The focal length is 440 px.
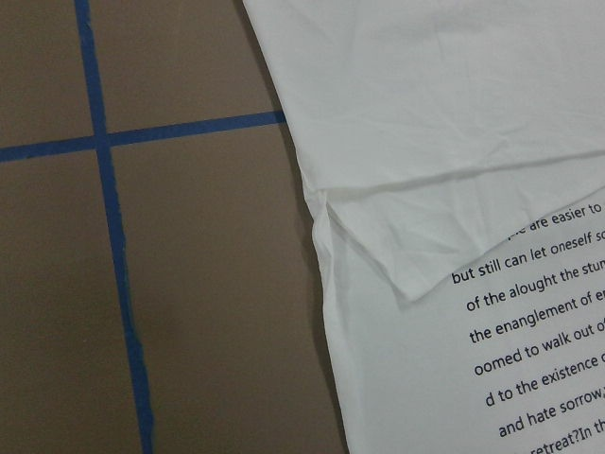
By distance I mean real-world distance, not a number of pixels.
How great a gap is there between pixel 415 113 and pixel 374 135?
0.039 metres

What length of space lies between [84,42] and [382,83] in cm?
22.1

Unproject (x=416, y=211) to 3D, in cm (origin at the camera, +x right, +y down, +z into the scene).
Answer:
(8.5, -1.4, 33.0)

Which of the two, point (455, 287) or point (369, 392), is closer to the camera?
point (369, 392)

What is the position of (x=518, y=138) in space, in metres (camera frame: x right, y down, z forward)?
(0.175, -0.074, 0.357)

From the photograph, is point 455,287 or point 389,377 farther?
point 455,287

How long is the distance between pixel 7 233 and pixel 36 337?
0.070 metres

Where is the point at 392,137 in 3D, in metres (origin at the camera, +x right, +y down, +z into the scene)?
(0.068, -0.070, 0.336)

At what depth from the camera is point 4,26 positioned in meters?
0.309

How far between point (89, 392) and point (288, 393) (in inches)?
4.91

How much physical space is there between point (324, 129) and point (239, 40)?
0.096 metres

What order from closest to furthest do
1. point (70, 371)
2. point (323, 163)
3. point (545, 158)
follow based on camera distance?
point (70, 371)
point (323, 163)
point (545, 158)

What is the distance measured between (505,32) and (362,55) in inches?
5.26

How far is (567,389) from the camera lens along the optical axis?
0.318 m

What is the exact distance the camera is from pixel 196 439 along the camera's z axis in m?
0.276

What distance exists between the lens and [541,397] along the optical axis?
313 millimetres

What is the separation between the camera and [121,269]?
0.289m

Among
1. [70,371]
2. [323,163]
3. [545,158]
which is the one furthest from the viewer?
[545,158]

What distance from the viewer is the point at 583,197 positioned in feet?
1.163

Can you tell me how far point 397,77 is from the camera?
34.5 centimetres

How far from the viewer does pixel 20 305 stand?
0.276 meters

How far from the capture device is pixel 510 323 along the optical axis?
1.056ft

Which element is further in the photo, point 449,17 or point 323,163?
point 449,17
